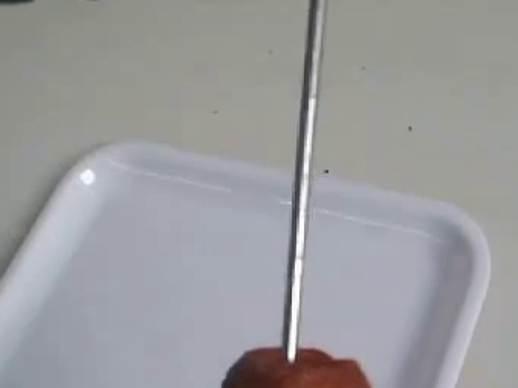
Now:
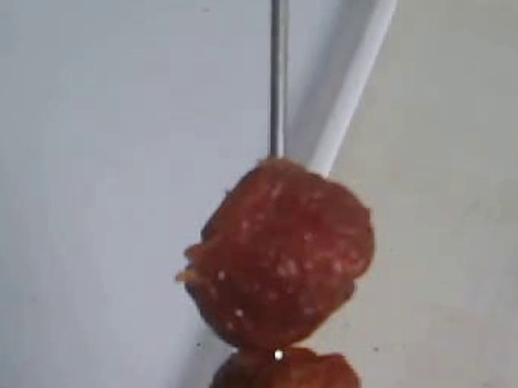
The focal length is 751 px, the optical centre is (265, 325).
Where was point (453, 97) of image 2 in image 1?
out of view
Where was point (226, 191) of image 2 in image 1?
out of view
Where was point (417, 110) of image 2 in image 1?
[511, 381]
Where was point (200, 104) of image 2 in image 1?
hidden
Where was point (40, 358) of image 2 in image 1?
out of view
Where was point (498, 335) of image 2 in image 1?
out of view
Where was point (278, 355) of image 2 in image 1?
moved
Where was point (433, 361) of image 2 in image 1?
out of view
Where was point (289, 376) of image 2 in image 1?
moved
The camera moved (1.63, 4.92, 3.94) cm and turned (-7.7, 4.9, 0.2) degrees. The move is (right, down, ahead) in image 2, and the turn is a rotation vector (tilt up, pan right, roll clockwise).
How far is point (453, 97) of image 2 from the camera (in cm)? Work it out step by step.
Match in image 1: out of view, so can't triangulate
Depth by eye ≈ 23.2 cm
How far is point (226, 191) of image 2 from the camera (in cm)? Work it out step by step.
Match in image 1: out of view, so can't triangulate
Depth by eye ≈ 23.2 cm
